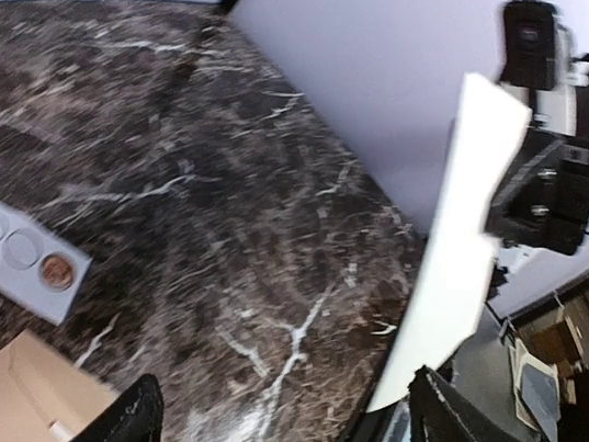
the small white sticker card at pixel column 1, row 246 left/right from fingers = 23 centimeters to the left
the white strip at pixel column 445, row 306 left-right relation to gripper = right
